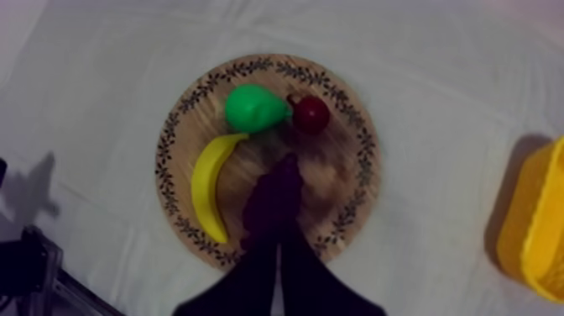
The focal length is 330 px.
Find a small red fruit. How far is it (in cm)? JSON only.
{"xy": [310, 115], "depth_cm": 38.9}
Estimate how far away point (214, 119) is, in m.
0.442
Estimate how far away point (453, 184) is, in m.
0.407
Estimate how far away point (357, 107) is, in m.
0.415
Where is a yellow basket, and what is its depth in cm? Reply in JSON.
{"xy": [531, 236], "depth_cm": 29.2}
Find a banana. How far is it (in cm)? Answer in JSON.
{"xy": [216, 153], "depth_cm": 40.9}
